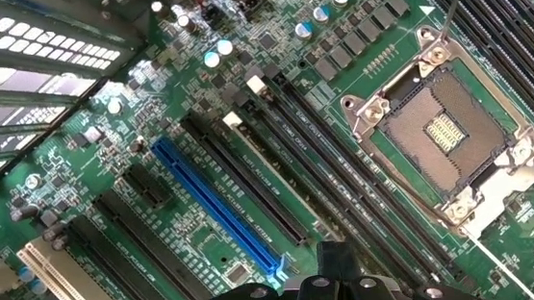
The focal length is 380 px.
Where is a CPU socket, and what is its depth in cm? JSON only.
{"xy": [446, 133], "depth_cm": 20.7}
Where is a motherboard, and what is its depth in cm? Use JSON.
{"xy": [318, 69], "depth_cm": 19.8}
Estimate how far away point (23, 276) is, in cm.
19.1
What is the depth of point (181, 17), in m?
0.189
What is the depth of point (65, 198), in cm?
20.1
